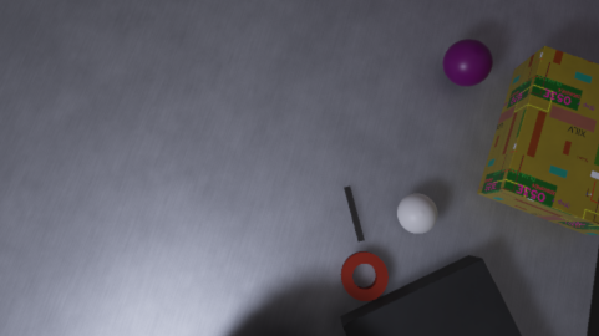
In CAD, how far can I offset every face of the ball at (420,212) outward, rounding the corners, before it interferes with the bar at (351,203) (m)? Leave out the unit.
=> 0.051
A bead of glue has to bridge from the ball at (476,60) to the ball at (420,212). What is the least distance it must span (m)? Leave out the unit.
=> 0.163
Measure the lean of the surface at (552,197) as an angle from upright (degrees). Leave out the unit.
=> 90
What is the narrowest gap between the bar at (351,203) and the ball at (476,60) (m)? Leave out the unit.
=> 0.205
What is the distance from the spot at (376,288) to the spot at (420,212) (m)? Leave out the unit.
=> 0.114
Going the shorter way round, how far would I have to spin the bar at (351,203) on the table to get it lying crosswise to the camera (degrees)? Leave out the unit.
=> 76
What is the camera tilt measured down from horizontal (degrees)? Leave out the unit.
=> 82
